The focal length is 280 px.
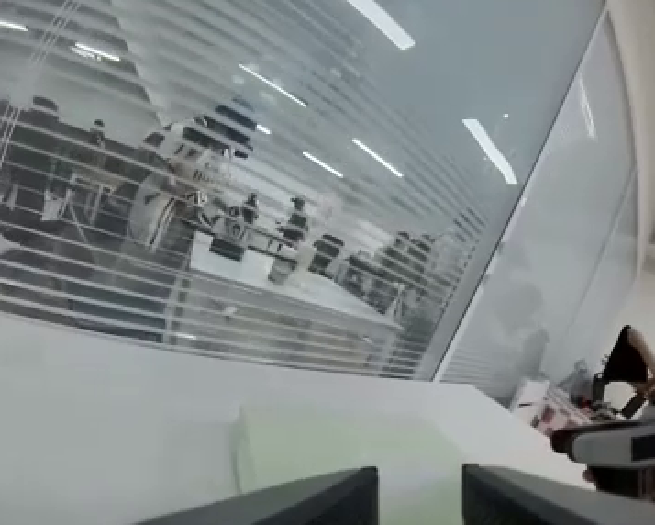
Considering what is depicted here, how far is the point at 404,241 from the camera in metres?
0.547

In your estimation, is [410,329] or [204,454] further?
[410,329]

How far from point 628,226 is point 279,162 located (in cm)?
236.0

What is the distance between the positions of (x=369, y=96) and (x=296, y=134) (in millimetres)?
141

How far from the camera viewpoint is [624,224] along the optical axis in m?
1.233

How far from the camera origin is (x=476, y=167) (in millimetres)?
577

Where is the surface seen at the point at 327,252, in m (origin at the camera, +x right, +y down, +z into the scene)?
(0.000, -0.017, 0.482)

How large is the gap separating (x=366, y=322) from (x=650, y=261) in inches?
153.84

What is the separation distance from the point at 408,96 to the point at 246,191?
31.9 cm

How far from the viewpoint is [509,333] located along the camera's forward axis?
797 millimetres

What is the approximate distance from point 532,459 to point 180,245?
28.24 inches

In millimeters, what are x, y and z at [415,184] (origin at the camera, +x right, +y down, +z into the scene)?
(161, -156, 528)

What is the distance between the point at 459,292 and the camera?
2.122 ft

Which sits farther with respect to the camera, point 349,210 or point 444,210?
point 444,210

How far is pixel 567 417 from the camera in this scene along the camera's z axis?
0.794 meters

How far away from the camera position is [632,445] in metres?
0.086

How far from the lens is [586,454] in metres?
0.109

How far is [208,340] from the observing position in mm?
416

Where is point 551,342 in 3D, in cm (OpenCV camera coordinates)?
(110.1, 35.7, 103.7)

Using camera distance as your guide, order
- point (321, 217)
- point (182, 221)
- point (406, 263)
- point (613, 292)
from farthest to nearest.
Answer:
point (613, 292) → point (406, 263) → point (321, 217) → point (182, 221)

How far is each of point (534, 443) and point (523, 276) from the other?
20.92 inches

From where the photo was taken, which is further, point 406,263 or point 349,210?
point 406,263

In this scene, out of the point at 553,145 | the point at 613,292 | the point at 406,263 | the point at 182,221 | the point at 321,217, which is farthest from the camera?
the point at 613,292
